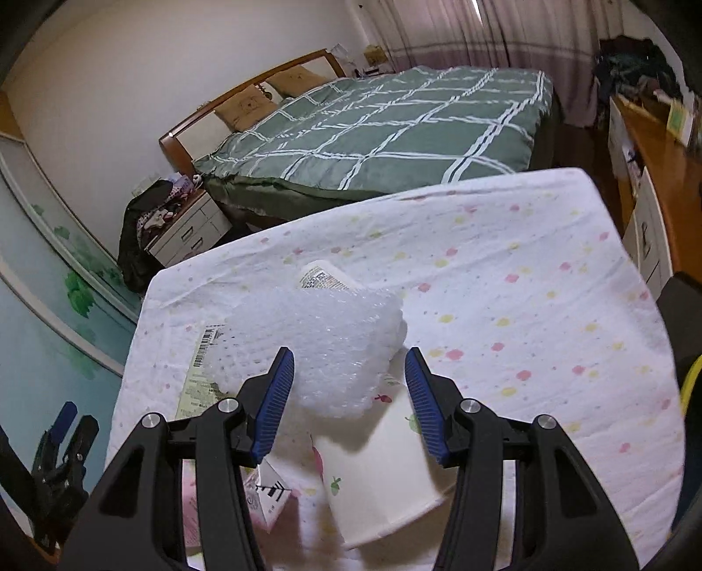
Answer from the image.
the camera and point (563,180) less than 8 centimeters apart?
No
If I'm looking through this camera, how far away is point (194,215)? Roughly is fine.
The camera is 161 centimeters from point (194,215).
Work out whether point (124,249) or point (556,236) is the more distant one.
Point (124,249) is the more distant one.
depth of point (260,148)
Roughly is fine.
141 centimeters, roughly.
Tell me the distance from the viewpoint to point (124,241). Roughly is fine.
About 145 centimeters from the camera.
